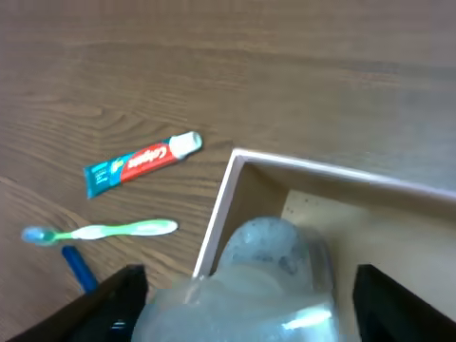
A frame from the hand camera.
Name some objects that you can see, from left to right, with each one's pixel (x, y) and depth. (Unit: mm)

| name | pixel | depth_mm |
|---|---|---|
| green toothbrush | [40, 236] | 323 |
| blue pen | [86, 279] | 300 |
| toothpaste tube | [102, 177] | 323 |

